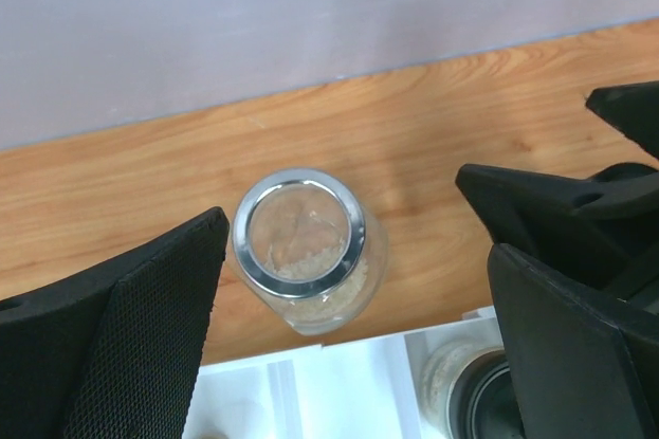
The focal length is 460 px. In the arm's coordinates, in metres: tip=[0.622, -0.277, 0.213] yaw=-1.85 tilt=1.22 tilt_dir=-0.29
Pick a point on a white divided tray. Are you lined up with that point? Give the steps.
White divided tray: at (314, 391)
Going straight down, the gripper lands at: (351, 284)
Offset right in the picture ~ -0.021 m
Offset up in the picture ~ -0.058 m
Picture right, in the arm's axes = (cos(yaw), sin(yaw)) = (cos(-1.85), sin(-1.85)) = (-0.276, -0.961)
Picture up, in the arm's axes = (-sin(yaw), cos(yaw)) = (0.961, -0.276)
Move = offset right * picture right + offset up * picture up = -0.021 * (-0.276, -0.961) + (-0.058) * (0.961, -0.276) = (-0.050, 0.036) m
New position = tip + move = (0.622, -0.277) + (-0.050, 0.036) = (0.572, -0.241) m
Length of the move = sqrt((-0.050)**2 + 0.036**2) = 0.062 m
Lined up (within 0.02 m)? 0.062 >= 0.02, so no
